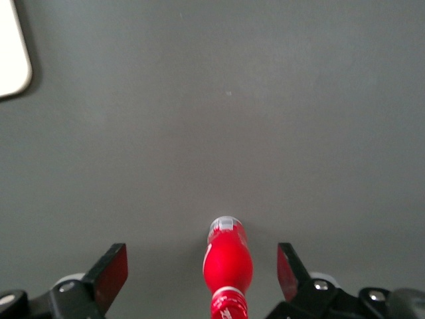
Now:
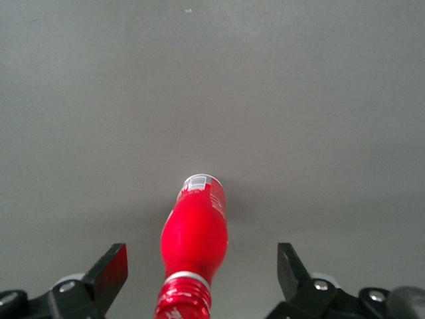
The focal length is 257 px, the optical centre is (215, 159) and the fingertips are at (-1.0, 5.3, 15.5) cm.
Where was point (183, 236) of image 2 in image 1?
[221, 263]
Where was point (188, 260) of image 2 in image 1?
[227, 279]
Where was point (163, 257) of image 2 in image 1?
[206, 280]
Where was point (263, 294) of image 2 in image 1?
out of view
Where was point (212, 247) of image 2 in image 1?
[242, 272]
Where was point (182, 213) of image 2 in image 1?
[218, 246]
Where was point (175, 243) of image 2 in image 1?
[216, 268]
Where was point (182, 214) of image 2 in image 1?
[218, 247]
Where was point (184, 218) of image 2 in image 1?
[220, 250]
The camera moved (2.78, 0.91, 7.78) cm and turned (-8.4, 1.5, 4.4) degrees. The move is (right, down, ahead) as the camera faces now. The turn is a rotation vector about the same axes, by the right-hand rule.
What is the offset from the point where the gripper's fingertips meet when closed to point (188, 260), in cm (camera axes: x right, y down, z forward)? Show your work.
Same point in image 1: (227, 279)
Lens distortion: small
With the camera's turn undone = (227, 279) rotated by (8.4, -1.5, -4.4) degrees = (227, 235)
Disparity in x = 227 - 188 = 39 px
Pixels from centre = 227 - 215 = 12 px
Depth = (focal length * move right - pixels from centre * move ahead) / disparity = (257 * 2.78 - 12 * 7.78) / 39 = (714.46 - 93.36) / 39 = 621.1 / 39 = 15.9 cm
Right of the camera = (x - centre x) * depth / focal length = (188 - 215) * 15.9 / 257 = -1.7 cm
Down from the camera = (y - centre y) * depth / focal length = (260 - 159) * 15.9 / 257 = 6.2 cm
Offset = (right, down, depth) - fingertips = (-1.7, 6.2, 15.9) - (-1.0, 5.3, 15.5) = (-0.7, 0.9, 0.4) cm
Is that point where the fingertips would close? yes
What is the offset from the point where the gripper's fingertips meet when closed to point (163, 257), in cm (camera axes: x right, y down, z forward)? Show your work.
Same point in image 1: (206, 280)
Lens distortion: small
With the camera's turn undone = (206, 280) rotated by (8.4, -1.5, -4.4) degrees = (207, 237)
Disparity in x = 207 - 163 = 44 px
Pixels from centre = 207 - 215 = -8 px
Depth = (focal length * move right - pixels from centre * move ahead) / disparity = (257 * 2.78 - (-8) * 7.78) / 44 = (714.46 - (-62.24)) / 44 = 776.7 / 44 = 17.7 cm
Right of the camera = (x - centre x) * depth / focal length = (163 - 215) * 17.7 / 257 = -3.6 cm
Down from the camera = (y - centre y) * depth / focal length = (257 - 159) * 17.7 / 257 = 6.7 cm
Offset = (right, down, depth) - fingertips = (-3.6, 6.7, 17.7) - (-1.0, 5.3, 15.5) = (-2.6, 1.4, 2.2) cm
Is that point where the fingertips would close? no
